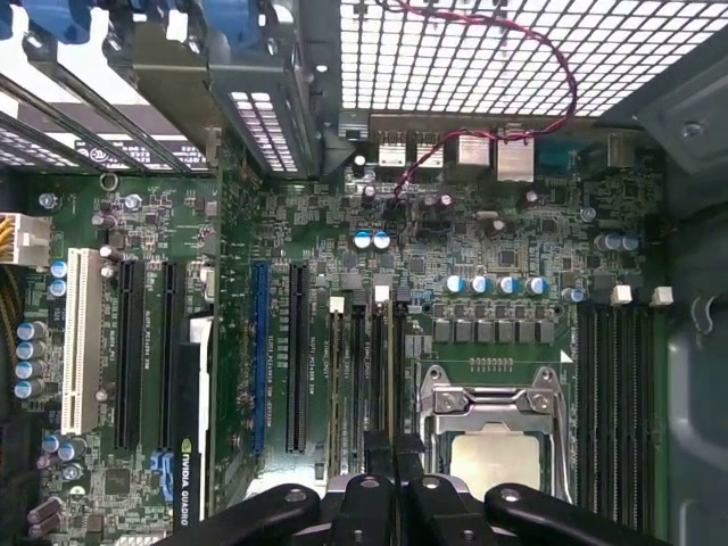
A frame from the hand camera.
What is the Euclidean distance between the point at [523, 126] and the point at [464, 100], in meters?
About 0.037m.
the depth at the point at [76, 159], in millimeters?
About 201mm.
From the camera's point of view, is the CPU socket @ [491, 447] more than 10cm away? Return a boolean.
true
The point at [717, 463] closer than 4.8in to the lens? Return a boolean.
false
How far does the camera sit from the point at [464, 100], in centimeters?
I'd say 17.9cm.
